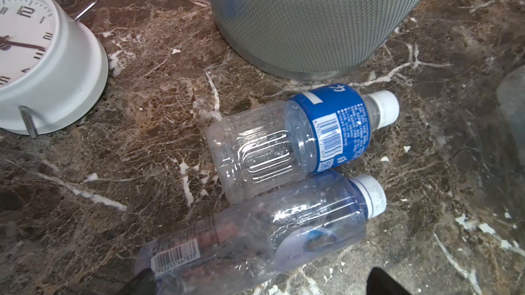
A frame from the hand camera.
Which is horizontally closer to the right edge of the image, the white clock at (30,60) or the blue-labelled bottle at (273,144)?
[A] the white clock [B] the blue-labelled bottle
[B] the blue-labelled bottle
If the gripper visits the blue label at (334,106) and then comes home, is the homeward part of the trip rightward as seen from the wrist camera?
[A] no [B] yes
[A] no
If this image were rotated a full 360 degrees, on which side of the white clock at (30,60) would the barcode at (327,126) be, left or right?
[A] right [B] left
[A] right
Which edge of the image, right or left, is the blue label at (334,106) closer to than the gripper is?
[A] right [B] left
[A] right
